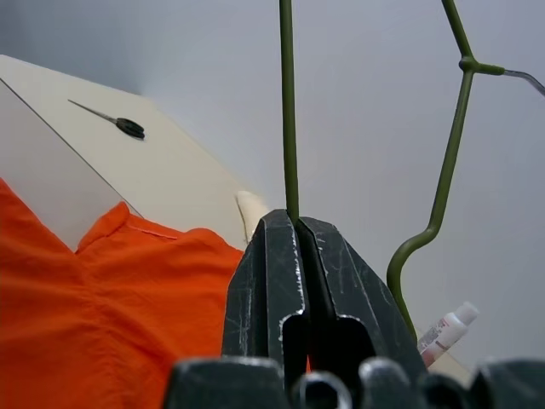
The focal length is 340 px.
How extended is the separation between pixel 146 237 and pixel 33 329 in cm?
15.1

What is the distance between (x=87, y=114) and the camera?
55.7cm

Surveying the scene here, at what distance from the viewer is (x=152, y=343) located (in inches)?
9.92

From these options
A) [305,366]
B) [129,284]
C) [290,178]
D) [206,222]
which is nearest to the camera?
[305,366]

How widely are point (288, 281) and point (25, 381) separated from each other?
0.695ft

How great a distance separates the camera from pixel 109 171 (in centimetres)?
45.6

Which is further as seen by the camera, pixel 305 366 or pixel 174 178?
pixel 174 178

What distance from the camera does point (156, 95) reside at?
0.79 meters

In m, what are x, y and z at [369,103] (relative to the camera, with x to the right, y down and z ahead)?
(0.192, -0.185, 0.623)

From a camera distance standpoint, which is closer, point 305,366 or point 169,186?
point 305,366

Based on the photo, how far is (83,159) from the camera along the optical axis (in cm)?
45.5

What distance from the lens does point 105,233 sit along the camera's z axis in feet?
1.09

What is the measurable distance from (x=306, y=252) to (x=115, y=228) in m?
0.32

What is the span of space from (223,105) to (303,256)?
2.299ft

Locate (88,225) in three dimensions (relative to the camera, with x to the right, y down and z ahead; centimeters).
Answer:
(-19.1, 2.5, 35.9)

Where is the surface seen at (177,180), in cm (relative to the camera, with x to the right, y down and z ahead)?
(-14.6, -3.7, 55.1)

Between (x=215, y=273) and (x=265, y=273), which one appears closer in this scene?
(x=265, y=273)

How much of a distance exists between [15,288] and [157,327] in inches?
4.08

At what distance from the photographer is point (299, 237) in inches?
3.24

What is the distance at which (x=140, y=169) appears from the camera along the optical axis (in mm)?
507

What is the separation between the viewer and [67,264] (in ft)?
0.89

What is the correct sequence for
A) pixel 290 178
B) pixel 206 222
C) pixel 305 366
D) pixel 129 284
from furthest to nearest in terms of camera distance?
pixel 206 222 > pixel 129 284 > pixel 290 178 > pixel 305 366
